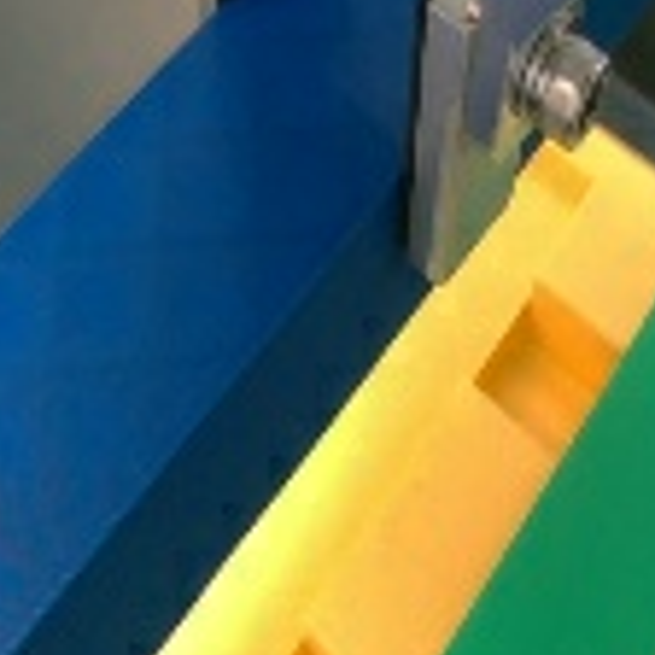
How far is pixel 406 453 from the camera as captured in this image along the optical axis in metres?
0.265

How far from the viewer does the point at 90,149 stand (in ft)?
0.464

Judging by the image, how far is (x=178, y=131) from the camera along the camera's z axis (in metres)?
0.143

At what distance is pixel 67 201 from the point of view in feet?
0.451

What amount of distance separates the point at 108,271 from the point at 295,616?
135 millimetres

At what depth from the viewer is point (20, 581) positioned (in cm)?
11.2

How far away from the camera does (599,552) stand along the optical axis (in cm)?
21.1

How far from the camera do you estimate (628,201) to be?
281mm

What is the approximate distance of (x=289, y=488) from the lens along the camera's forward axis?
0.263 meters

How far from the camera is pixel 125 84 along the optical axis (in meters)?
0.382

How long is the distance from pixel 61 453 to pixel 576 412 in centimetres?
19.6

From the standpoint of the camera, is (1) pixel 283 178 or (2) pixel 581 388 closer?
(1) pixel 283 178

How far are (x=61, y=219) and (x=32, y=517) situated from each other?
0.037 meters

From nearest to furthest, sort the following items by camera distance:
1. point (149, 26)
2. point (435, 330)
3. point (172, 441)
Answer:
point (172, 441)
point (435, 330)
point (149, 26)

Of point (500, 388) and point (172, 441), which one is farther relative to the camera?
point (500, 388)

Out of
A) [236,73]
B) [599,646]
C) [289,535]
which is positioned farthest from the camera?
[289,535]

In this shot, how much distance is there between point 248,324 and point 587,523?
117 mm

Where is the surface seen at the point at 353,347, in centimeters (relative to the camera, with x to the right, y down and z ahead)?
(0.4, 0.2, 14.8)

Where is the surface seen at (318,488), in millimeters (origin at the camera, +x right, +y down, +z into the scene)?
(-3, 35, 263)

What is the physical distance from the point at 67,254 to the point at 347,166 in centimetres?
4.3

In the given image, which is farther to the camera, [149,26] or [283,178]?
[149,26]

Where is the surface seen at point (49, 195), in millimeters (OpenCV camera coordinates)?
(-43, -15, 138)

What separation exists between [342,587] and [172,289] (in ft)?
0.412
